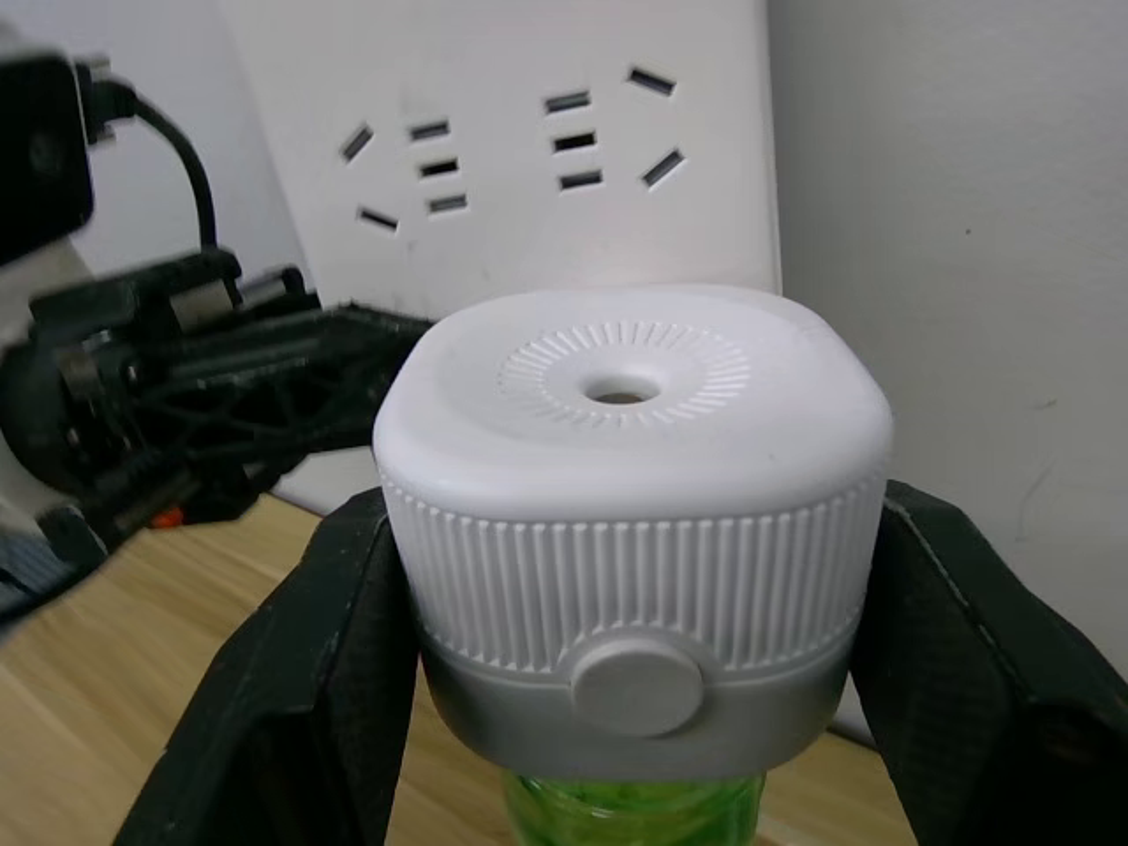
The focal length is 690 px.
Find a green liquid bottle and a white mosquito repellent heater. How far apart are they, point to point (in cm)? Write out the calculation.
Green liquid bottle: pixel (550, 811), depth ≈ 8.7 cm
White mosquito repellent heater: pixel (631, 476), depth ≈ 6.2 cm
Gap in the image plane ≈ 4.5 cm
Depth gap = 8.7 - 6.2 = 2.5 cm
Total distance = √(gap in the image plane² + depth gap²) = √(4.5² + 2.5²) = 5.1 cm
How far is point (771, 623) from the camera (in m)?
0.067
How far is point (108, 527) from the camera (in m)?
0.124
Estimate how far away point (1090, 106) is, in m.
0.125
